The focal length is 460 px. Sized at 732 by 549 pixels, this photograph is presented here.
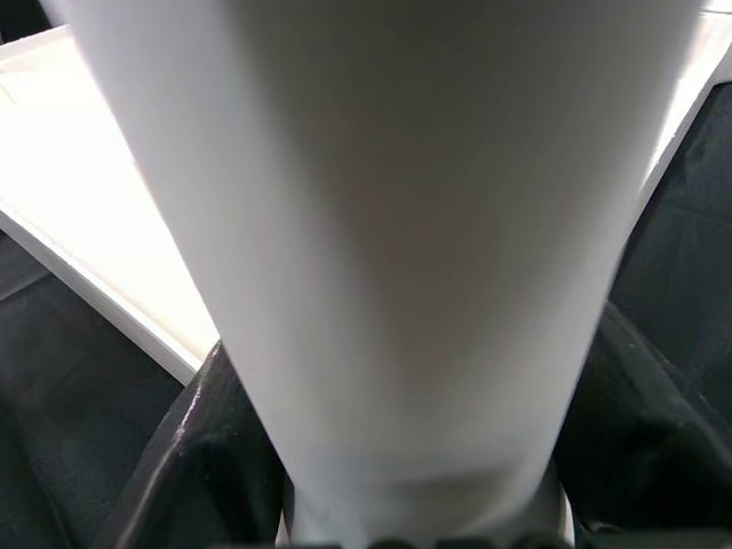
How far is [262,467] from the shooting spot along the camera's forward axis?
6.1cm

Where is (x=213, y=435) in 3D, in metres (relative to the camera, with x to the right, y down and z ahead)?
(-0.019, 0.021, 0.058)

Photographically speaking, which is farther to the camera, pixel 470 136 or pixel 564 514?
pixel 564 514

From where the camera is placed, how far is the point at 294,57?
0.135ft

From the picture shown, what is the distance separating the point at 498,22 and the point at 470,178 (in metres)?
0.014

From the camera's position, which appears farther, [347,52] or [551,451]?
[551,451]

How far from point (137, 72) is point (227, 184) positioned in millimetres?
14

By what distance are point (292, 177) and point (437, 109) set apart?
0.052 ft

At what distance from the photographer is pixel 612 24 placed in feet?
0.136

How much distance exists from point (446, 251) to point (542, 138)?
1.5 cm

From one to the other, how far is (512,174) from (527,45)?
12 millimetres

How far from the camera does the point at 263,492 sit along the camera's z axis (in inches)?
2.44

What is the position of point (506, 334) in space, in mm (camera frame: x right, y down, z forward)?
(17, 8, 57)

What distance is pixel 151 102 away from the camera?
0.156 ft

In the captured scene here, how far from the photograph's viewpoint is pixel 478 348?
0.186ft

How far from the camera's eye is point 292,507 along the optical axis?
0.216 ft

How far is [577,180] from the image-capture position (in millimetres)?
49

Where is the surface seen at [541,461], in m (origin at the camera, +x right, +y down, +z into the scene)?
(0.024, 0.026, 0.062)

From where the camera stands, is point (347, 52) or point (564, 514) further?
point (564, 514)

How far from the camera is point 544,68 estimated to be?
0.139 feet
